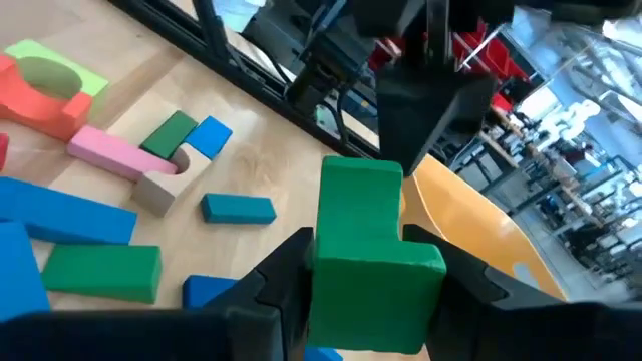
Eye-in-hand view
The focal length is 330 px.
Does a rightward nudge carry the pink bar located at x=94, y=146 away from the centre or toward the centre of the image?
a) away from the centre b) toward the centre
Answer: b)
Suppose a straight sweep across the picture passes the green bar located at x=162, y=144 and then the blue block located at x=63, y=219. Does it end on the right or left side?
a) left b) right
Answer: a)
Listing them right to left as the camera sees them, which should I name first, the blue block located at x=63, y=219 or the green bar located at x=162, y=144?
a) the green bar b) the blue block
Answer: a)
Which half of the picture (right or left) would you mask so that the green block located at x=103, y=271 disappears?
a) left b) right
Answer: a)
Where should a robot be, left or right of the green block located at x=103, y=271, to pull it away from the side edge of the picture it's nearest?
a) right b) left
Answer: a)
